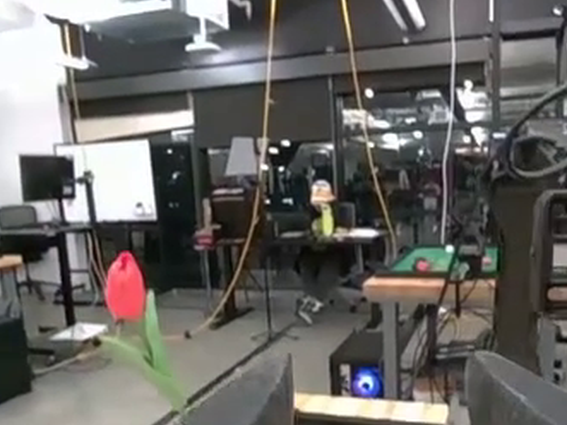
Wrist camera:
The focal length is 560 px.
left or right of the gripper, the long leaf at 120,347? Left
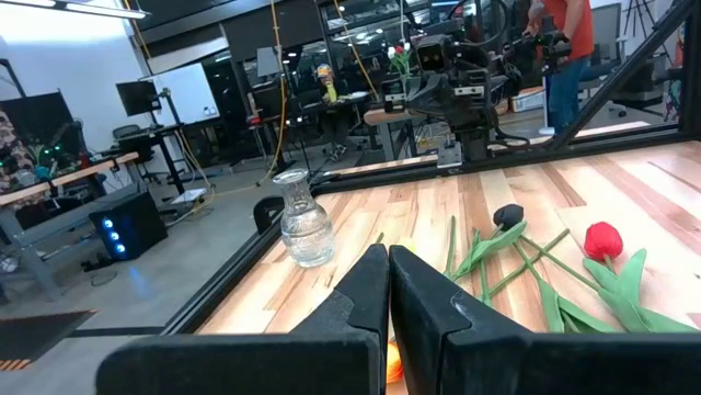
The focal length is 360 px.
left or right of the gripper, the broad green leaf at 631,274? Right
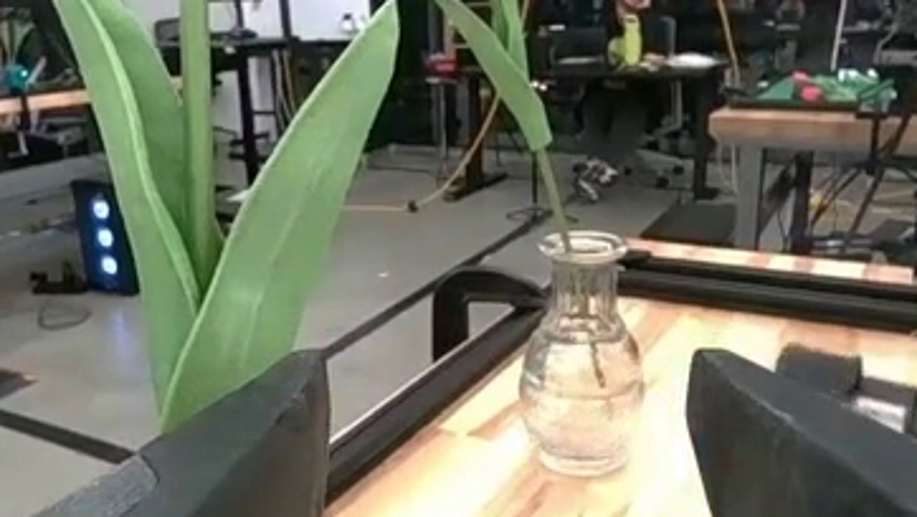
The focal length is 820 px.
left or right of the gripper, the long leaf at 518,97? Right
